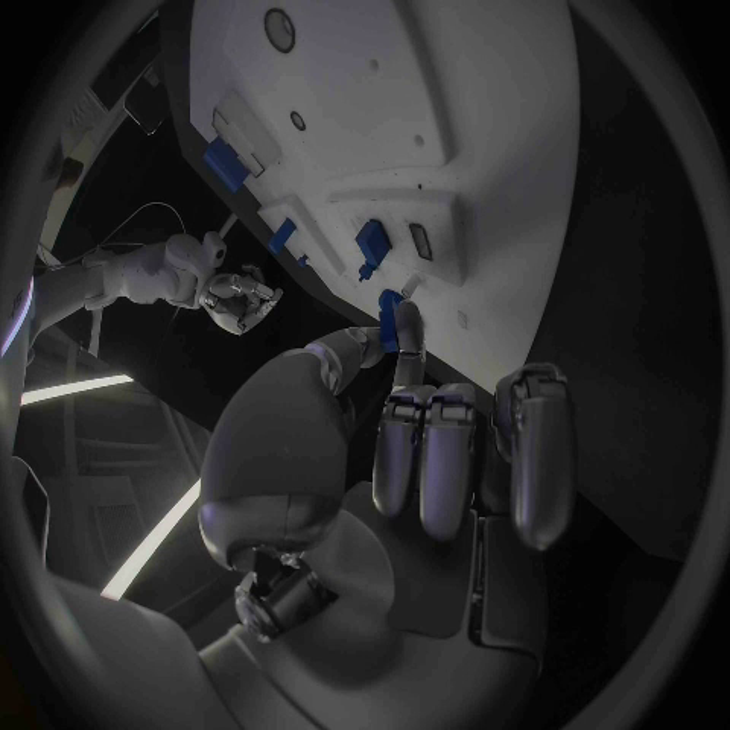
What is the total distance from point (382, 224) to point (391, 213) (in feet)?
0.05

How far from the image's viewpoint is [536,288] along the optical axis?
0.09 meters

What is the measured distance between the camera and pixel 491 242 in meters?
0.09

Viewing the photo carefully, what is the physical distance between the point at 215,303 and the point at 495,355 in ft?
1.43

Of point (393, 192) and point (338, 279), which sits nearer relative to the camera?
point (393, 192)

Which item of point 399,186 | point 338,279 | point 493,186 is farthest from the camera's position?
point 338,279

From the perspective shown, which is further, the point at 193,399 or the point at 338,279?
the point at 193,399

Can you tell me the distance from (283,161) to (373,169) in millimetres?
119

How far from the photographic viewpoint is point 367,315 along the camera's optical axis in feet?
1.34

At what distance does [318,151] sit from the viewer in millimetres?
104

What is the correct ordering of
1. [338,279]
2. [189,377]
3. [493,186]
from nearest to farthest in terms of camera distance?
[493,186] < [338,279] < [189,377]

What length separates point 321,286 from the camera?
50.0 cm

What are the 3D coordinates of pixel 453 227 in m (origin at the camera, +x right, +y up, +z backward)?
(0.043, 0.057, -0.091)

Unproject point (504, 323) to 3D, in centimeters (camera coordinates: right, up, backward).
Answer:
(9.7, 2.5, -12.8)

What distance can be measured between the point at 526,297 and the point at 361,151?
0.11 meters

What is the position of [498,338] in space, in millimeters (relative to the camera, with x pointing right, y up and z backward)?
(103, 18, -147)

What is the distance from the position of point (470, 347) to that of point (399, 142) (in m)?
0.16

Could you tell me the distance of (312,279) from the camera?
1.628 feet

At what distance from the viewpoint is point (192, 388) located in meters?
0.85

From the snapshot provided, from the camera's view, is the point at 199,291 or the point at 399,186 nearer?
the point at 399,186

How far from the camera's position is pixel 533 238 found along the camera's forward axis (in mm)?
69

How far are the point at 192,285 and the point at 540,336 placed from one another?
51.1 cm

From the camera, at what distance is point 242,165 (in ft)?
0.58
